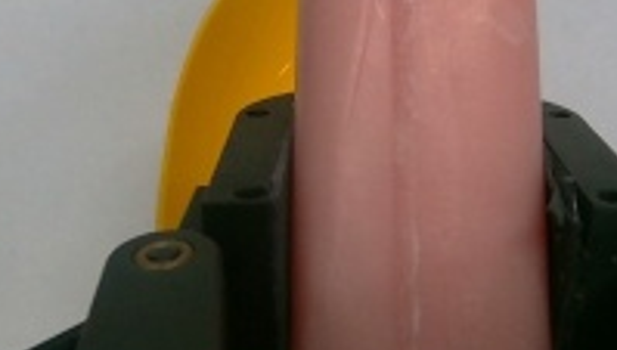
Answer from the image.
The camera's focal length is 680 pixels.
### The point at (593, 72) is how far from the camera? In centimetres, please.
Close to 18.8 cm.

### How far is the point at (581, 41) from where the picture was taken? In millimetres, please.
191 mm, roughly.

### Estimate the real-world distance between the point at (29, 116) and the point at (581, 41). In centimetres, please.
Roughly 16.0 cm in a straight line.

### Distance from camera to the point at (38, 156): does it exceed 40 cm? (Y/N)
N

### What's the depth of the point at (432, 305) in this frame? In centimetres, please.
6.7 cm.

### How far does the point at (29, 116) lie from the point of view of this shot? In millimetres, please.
Around 195 mm.

